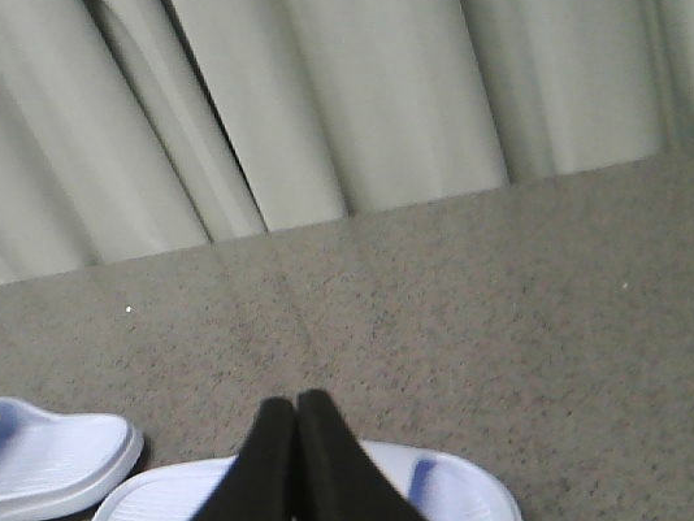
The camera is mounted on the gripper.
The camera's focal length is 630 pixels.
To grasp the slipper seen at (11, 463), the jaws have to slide left.
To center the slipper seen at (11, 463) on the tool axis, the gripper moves 8 inches left and 9 inches down.
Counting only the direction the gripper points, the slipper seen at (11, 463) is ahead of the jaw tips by 11 inches.
